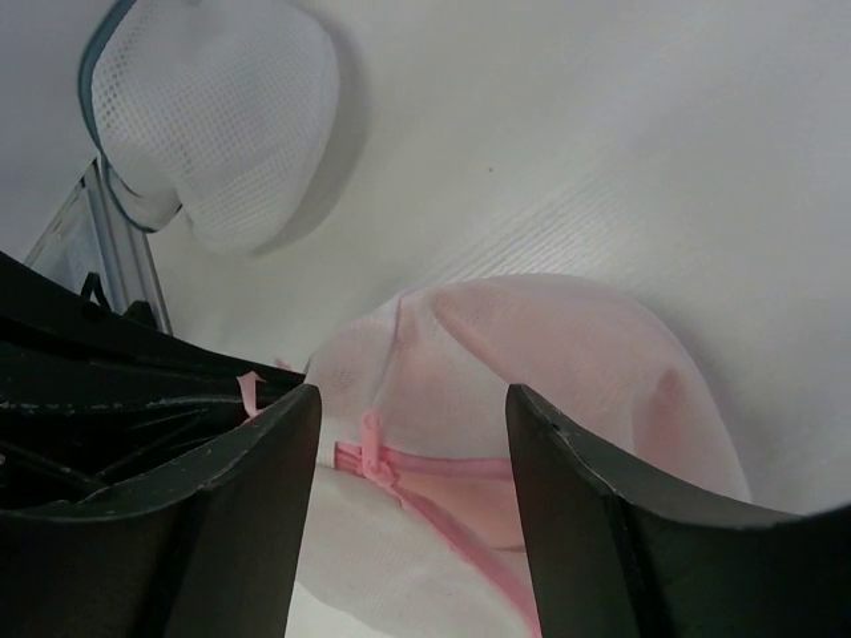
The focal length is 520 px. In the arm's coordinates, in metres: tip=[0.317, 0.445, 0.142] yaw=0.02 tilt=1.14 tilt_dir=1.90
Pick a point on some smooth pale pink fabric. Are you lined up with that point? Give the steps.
Smooth pale pink fabric: pixel (430, 364)
Where the gripper would land if it went straight down: (459, 396)
Error right in the picture ≈ -0.009 m
Error up in the picture ≈ 0.010 m
Picture right, in the arm's axes = (cos(yaw), sin(yaw)) = (cos(0.02), sin(0.02)) = (1.000, 0.020)
Picture up, in the arm's axes = (-sin(yaw), cos(yaw)) = (-0.020, 1.000)
Move = error right × picture right + error up × picture up = -0.009 × (1.000, 0.020) + 0.010 × (-0.020, 1.000) = (-0.009, 0.010) m
Goal = tip + move = (0.317, 0.445) + (-0.009, 0.010) = (0.308, 0.455) m
Length of the move = √((-0.009)² + 0.010²) = 0.013 m
Lined up (within 0.02 m)? 0.013 < 0.02, so yes
